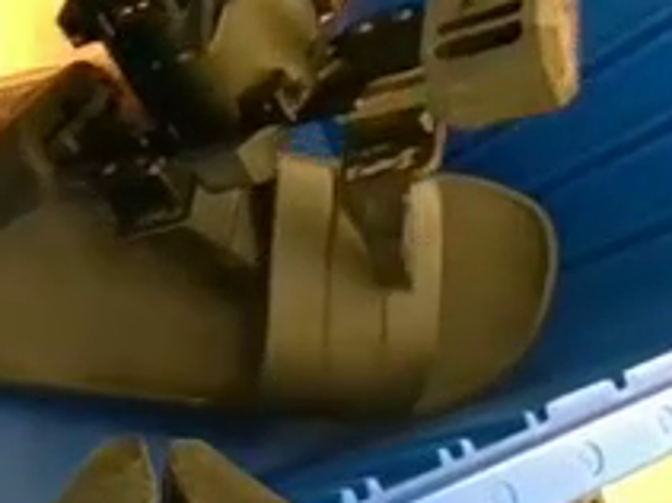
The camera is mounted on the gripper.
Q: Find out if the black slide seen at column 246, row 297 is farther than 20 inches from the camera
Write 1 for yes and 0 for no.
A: 0
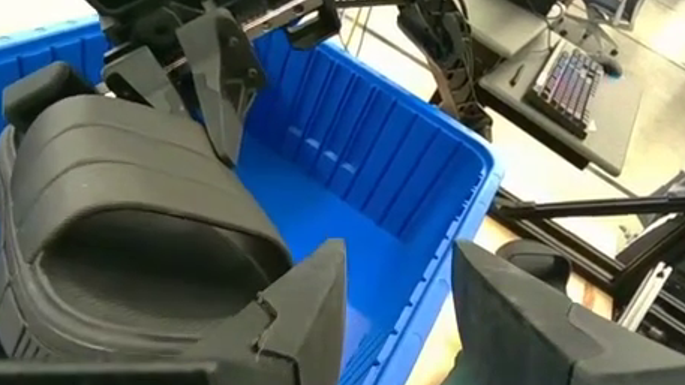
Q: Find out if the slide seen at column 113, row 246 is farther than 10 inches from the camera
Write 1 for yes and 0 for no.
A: 0
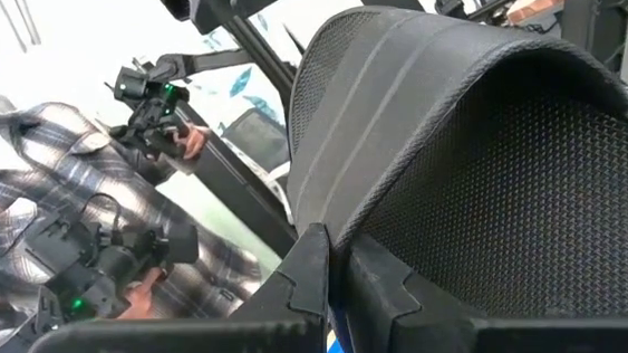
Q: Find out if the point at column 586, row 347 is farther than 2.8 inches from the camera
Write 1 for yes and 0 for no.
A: 0
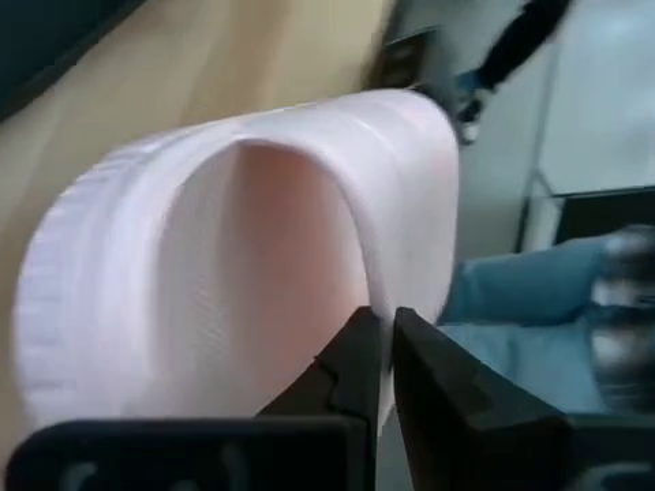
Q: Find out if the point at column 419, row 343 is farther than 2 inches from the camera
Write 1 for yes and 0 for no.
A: 1
